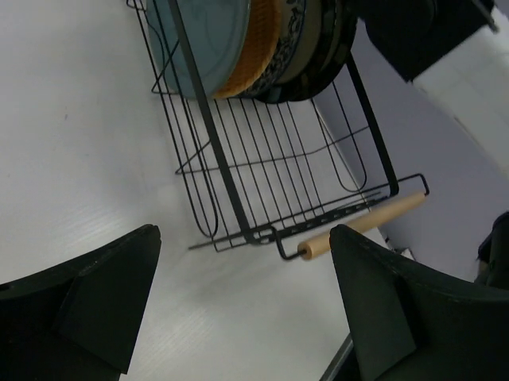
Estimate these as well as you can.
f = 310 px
<question>how far forward must the claw go to be level with the teal plate located at column 215, row 23
[1] 16 cm
[2] 30 cm</question>
<answer>2</answer>
<question>left or right for the rack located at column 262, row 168
[1] left
[2] right</question>
<answer>2</answer>
<question>The teal plate located at column 215, row 23, relative to the gripper: left side or right side?
[1] left
[2] right</question>
<answer>1</answer>
<question>if the hand moves 10 cm straight ahead, does it still fall short of the rack
[1] Yes
[2] No</question>
<answer>1</answer>
